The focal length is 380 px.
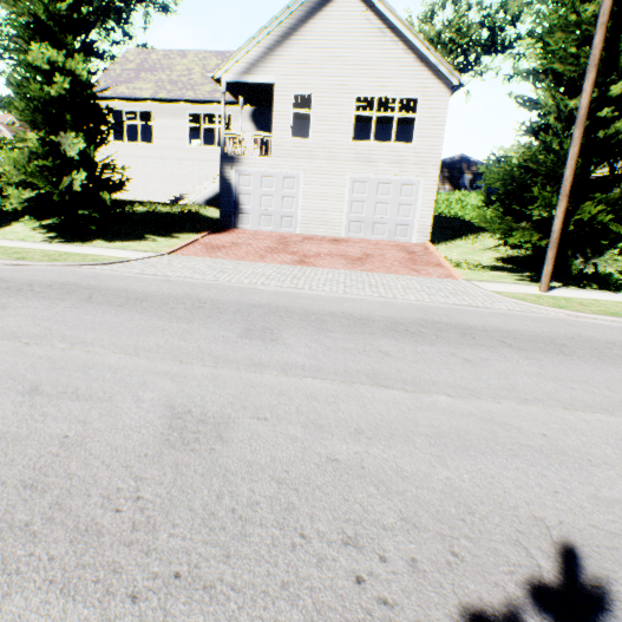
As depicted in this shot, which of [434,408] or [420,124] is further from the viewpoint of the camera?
[420,124]

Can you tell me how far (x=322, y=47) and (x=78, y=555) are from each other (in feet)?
61.7

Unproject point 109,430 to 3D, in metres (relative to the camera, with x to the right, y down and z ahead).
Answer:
(-1.96, 1.14, 3.65)

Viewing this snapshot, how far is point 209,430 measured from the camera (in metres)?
3.80

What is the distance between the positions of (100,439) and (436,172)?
17090mm

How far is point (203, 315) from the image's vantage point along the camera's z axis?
7037mm

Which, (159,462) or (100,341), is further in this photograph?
(100,341)

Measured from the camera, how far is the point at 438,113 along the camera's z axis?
1618cm

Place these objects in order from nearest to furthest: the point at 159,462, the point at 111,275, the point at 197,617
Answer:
the point at 197,617 < the point at 159,462 < the point at 111,275

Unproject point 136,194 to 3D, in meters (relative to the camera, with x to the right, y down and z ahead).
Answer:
(-11.31, -7.61, 23.44)

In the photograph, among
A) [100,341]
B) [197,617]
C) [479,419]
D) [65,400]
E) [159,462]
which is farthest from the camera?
[100,341]

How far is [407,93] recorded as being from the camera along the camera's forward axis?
16.1 meters

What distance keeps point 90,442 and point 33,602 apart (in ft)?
4.71

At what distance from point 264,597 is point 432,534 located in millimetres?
1279

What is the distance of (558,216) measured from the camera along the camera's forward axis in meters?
10.4

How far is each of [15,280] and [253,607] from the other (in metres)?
9.17

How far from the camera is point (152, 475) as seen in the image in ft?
10.4

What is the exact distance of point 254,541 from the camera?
269 cm

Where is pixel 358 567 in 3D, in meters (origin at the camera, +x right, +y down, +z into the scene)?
(0.30, 1.65, 2.60)

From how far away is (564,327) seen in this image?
26.6 feet

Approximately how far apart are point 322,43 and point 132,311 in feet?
49.7

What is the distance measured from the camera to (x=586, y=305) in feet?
32.4

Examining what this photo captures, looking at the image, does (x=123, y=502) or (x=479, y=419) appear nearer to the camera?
(x=123, y=502)
